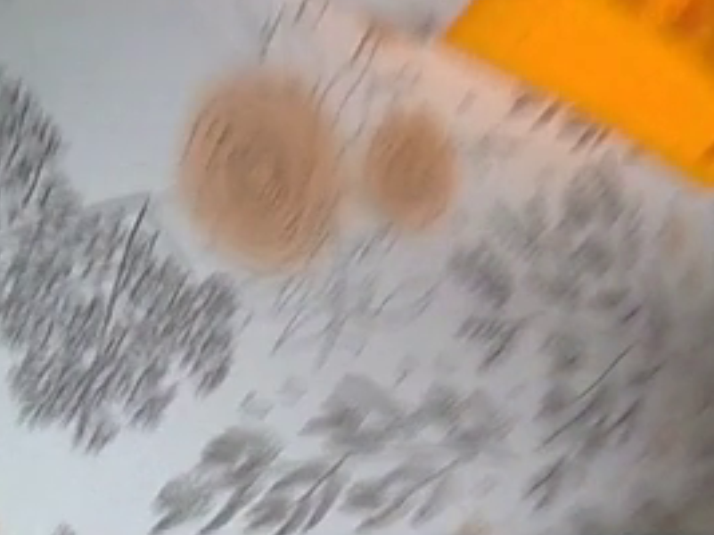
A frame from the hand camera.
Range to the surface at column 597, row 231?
306 millimeters

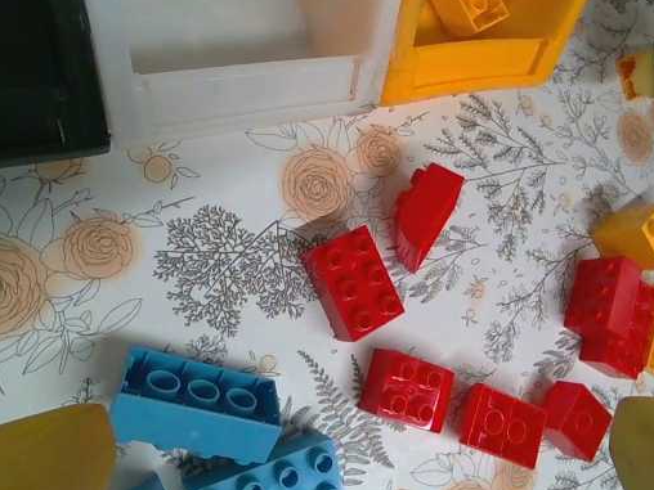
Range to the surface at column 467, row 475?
270 millimeters

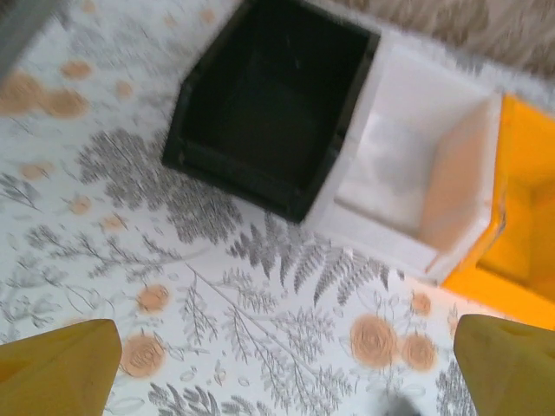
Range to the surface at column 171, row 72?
329 millimeters

